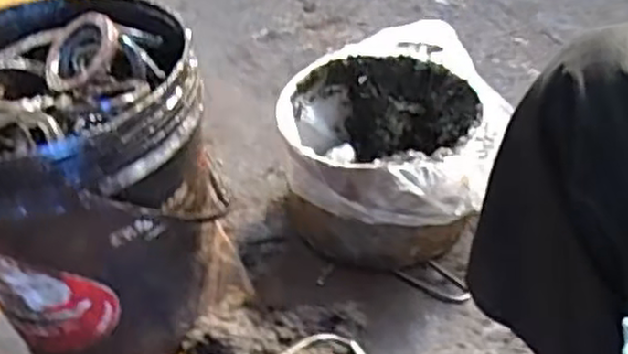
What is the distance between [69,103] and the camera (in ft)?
2.440

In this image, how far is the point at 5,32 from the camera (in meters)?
0.845

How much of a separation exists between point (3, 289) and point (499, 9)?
1.237 m

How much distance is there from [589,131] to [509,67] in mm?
966

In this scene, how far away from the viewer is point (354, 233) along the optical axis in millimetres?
956

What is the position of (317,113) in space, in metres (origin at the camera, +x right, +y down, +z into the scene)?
(0.007, -0.098, 1.104)

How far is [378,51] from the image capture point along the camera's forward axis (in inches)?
43.85

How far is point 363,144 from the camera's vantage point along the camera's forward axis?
1144 millimetres

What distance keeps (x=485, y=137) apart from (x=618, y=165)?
0.464 m

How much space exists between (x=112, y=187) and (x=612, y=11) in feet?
4.212

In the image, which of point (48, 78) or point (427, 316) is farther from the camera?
point (427, 316)

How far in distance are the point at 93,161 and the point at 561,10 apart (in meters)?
1.226

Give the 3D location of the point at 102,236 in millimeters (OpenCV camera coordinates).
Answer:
(-211, 59, 741)

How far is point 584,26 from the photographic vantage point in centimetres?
151.3

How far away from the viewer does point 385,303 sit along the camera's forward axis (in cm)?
96.7

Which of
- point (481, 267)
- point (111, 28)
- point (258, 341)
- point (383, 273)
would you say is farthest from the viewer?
point (383, 273)

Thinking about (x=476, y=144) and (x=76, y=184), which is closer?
(x=76, y=184)

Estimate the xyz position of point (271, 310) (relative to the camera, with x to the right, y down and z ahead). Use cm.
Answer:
(-5.5, 17.5, 95.0)

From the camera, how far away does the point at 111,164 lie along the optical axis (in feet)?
2.249

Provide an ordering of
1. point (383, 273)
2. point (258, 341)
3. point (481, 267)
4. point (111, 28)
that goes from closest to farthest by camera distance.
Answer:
1. point (481, 267)
2. point (111, 28)
3. point (258, 341)
4. point (383, 273)

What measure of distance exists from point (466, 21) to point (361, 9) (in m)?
0.247

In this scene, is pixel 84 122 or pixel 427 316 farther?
pixel 427 316

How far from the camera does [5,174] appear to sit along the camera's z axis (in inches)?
25.80
